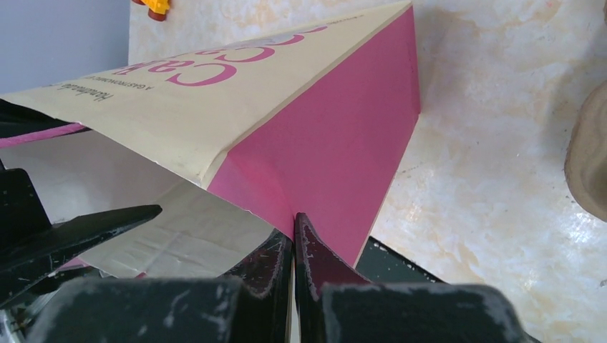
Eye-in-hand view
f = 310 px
Operator: Tell me the distance between the camera and the point at column 204, row 166.
Robot: 99 millimetres
Operator: I want to know how far the point at column 73, row 230 is from the camera.
Robot: 171 millimetres
Operator: Identify whichever of the point at column 151, row 35 and the point at column 51, row 261 lies farther from the camera.
Robot: the point at column 151, row 35
Operator: Which is closer to where the photo was taken from, the point at column 23, row 265 or the point at column 537, row 279?
Robot: the point at column 23, row 265
Operator: How far away from the viewer does the point at column 383, row 90 sit?
Robot: 218 millimetres
Operator: distance from the point at column 383, row 90 to the point at column 23, row 265?
Robot: 228 millimetres
Operator: what is distance between the point at column 537, row 279 and the point at column 151, row 35
Robot: 702 millimetres
